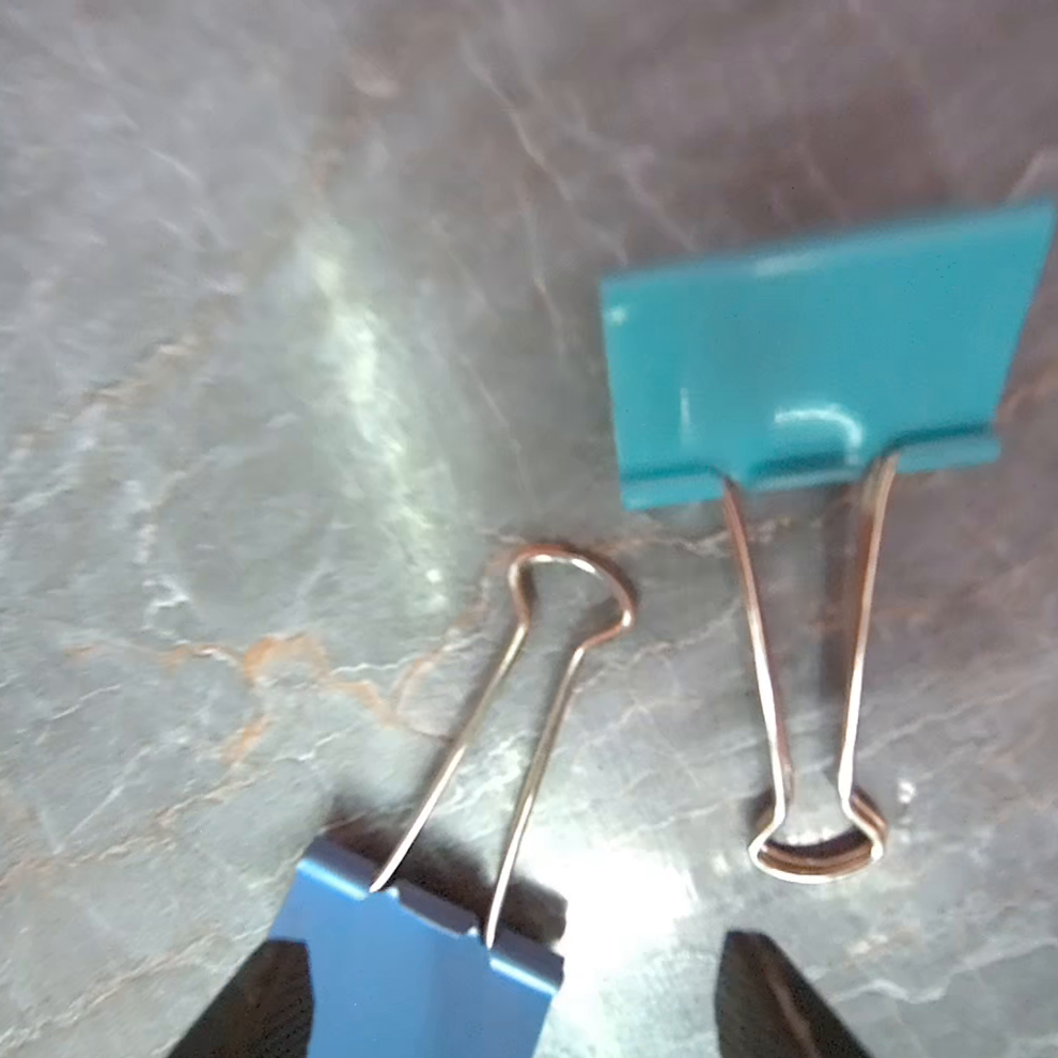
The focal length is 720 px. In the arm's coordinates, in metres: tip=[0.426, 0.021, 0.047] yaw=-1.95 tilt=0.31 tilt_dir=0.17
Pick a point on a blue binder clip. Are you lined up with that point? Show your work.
Blue binder clip: pixel (435, 996)
Where the gripper would land: (542, 828)
Gap right in the picture: about -0.016 m
Gap up in the picture: about -0.024 m
Picture right, in the arm's axes = (cos(yaw), sin(yaw)) = (cos(-1.95), sin(-1.95)) = (-0.370, -0.929)
Picture up, in the arm's axes = (-sin(yaw), cos(yaw)) = (0.929, -0.370)
Move = gap right * picture right + gap up * picture up = -0.016 * (-0.370, -0.929) + (-0.024) * (0.929, -0.370) = (-0.016, 0.024) m
New position = tip + move = (0.426, 0.021) + (-0.016, 0.024) = (0.410, 0.045) m
Length of the move = sqrt((-0.016)^2 + 0.024^2) = 0.029 m
Lined up (within 0.02 m)? 0.029 >= 0.02, so no
